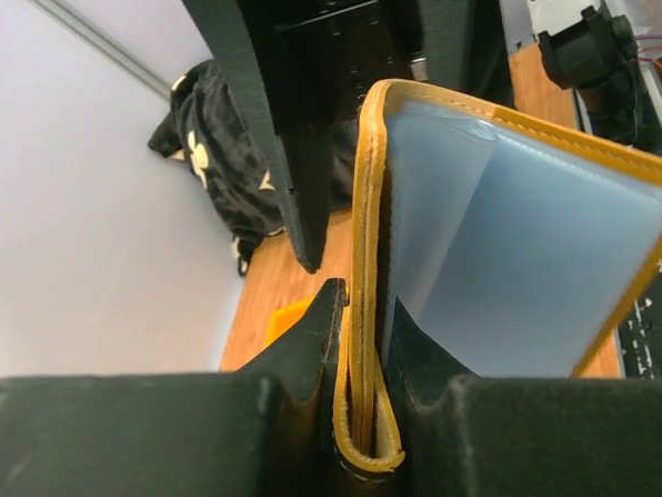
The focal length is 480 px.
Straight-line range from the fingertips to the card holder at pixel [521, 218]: 5.2 cm.
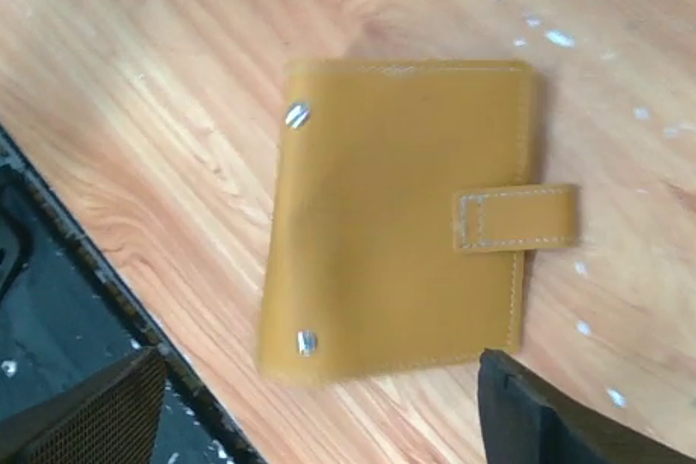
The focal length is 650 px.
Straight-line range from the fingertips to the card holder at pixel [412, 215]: 7.8 cm.
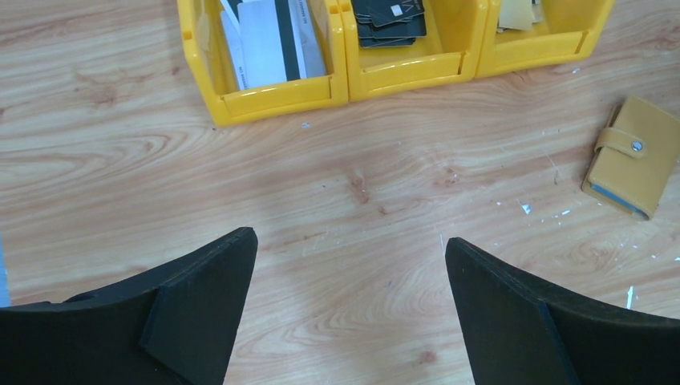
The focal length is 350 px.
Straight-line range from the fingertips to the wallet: 34.5 cm.
